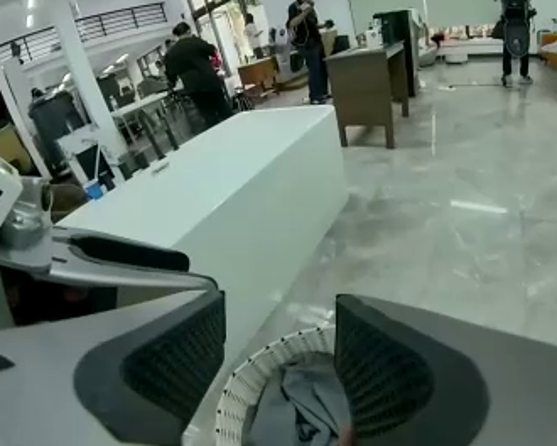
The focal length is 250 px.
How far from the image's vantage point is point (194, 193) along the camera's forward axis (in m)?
0.811

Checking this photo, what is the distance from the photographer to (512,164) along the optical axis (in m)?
1.250

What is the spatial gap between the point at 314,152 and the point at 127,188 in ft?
2.755

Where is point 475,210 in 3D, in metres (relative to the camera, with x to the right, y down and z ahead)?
(0.987, -0.026, 1.113)

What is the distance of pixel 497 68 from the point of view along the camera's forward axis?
2769 mm

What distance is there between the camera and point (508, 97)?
1.938m

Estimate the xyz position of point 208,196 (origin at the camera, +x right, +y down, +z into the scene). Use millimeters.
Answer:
(-215, -77, 768)

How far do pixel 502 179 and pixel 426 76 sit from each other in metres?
2.847

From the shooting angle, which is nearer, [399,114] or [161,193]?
[161,193]

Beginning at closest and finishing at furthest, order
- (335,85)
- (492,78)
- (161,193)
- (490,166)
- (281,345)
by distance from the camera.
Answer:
(281,345) < (161,193) < (490,166) < (335,85) < (492,78)

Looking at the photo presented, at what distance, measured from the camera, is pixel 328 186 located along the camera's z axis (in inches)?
48.54

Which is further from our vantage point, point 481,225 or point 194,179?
point 481,225

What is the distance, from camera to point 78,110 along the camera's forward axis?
9.335 ft

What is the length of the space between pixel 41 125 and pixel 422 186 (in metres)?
4.041

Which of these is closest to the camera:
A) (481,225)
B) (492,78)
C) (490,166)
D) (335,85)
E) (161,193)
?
(161,193)

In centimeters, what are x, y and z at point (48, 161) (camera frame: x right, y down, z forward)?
(-304.3, -67.0, 263.4)

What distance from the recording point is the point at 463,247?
0.993m

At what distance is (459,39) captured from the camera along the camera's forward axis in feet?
11.695

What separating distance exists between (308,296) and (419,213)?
2.306 ft

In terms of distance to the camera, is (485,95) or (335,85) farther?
(485,95)

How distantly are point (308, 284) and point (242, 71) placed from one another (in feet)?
13.927

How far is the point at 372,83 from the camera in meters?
1.541

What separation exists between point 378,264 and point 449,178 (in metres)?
0.773
